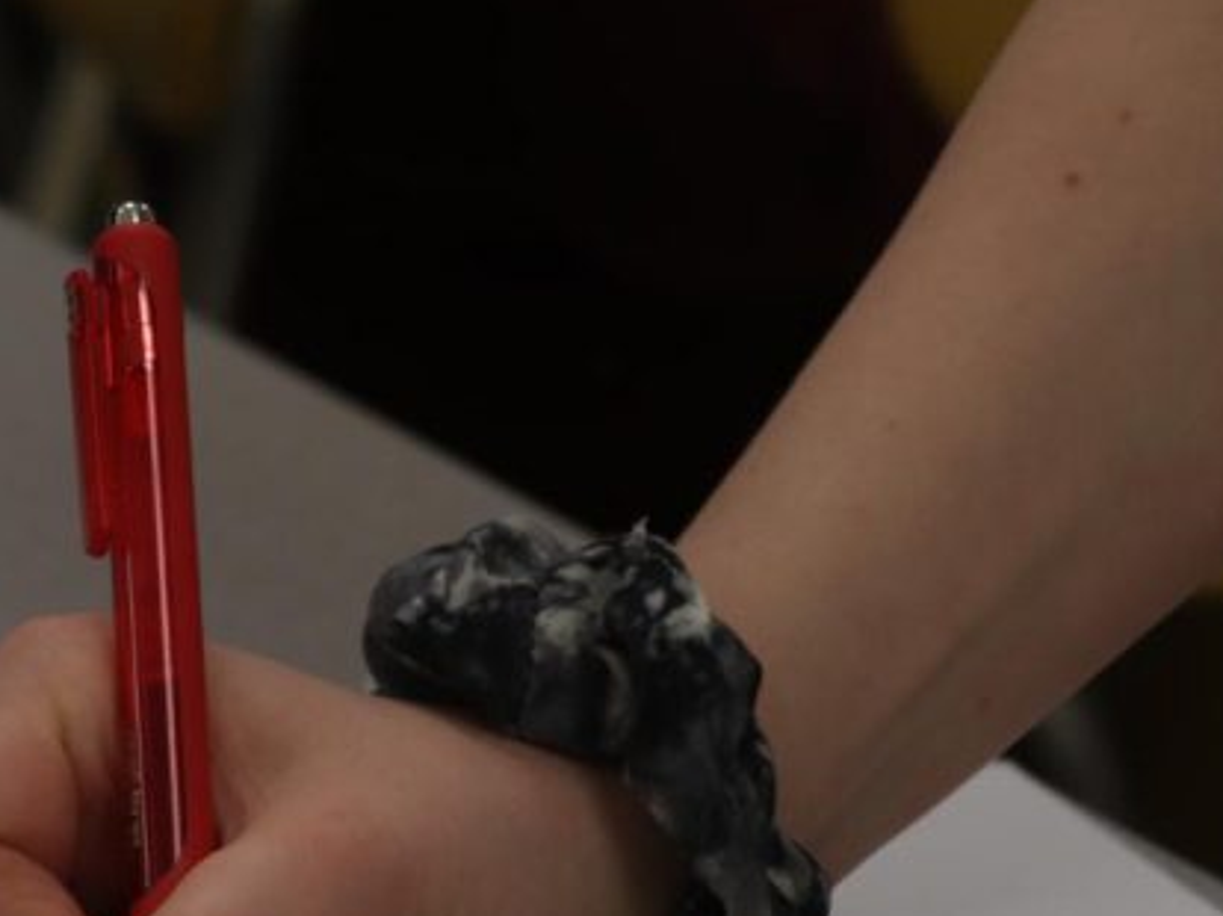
**What is the real-world size of the pen clip at its longest?**
Looks like 1.4 inches.

**what is distance of the pen clip to the camera**
That's 26.7 inches.

